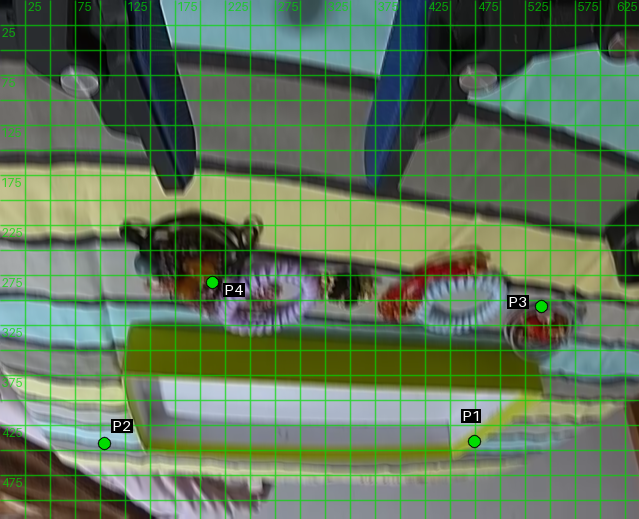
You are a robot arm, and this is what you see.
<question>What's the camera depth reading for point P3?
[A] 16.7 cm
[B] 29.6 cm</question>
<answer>[B] 29.6 cm</answer>
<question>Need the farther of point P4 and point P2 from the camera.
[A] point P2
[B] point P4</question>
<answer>[A] point P2</answer>
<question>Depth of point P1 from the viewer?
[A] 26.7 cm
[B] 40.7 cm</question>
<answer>[B] 40.7 cm</answer>
